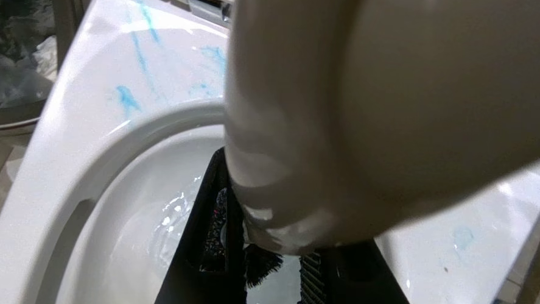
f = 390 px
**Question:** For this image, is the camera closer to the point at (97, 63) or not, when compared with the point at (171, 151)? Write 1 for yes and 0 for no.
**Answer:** 1

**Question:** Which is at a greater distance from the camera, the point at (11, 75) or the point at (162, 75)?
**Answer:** point at (11, 75)

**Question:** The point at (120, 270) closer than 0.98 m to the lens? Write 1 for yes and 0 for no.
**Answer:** 1

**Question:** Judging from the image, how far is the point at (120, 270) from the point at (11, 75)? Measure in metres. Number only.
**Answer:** 0.31

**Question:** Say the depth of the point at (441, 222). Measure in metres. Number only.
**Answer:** 0.31

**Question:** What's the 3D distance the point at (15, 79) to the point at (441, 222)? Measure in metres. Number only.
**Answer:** 0.53

